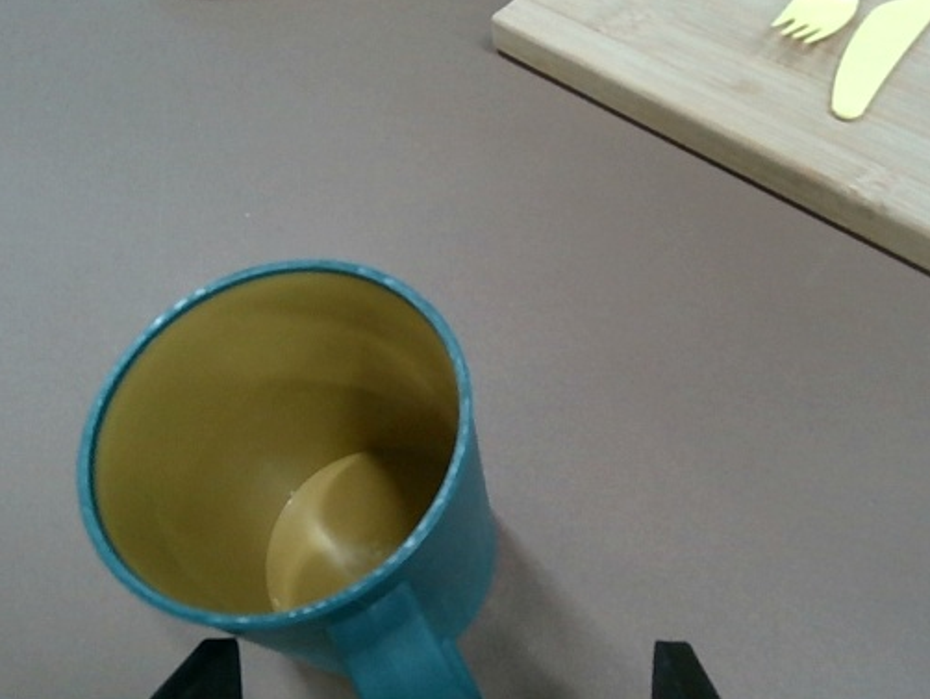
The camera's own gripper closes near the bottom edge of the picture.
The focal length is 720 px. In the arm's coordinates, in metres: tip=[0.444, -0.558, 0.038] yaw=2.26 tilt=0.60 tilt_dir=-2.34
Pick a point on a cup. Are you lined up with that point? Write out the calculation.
Cup: pixel (291, 460)
Where the gripper would land if lowered straight down: (446, 683)
Gap right in the picture ~ -0.055 m
Gap up in the picture ~ 0.074 m
Picture right, in the arm's axes = (cos(yaw), sin(yaw)) = (cos(2.26), sin(2.26)) = (-0.636, 0.772)
Picture up, in the arm's axes = (-sin(yaw), cos(yaw)) = (-0.772, -0.636)
Move = gap right * picture right + gap up * picture up = -0.055 * (-0.636, 0.772) + 0.074 * (-0.772, -0.636) = (-0.022, -0.090) m
New position = tip + move = (0.444, -0.558) + (-0.022, -0.090) = (0.422, -0.648) m
Length of the move = sqrt((-0.022)**2 + (-0.090)**2) = 0.093 m
Lined up (within 0.02 m)? 0.093 >= 0.02, so no
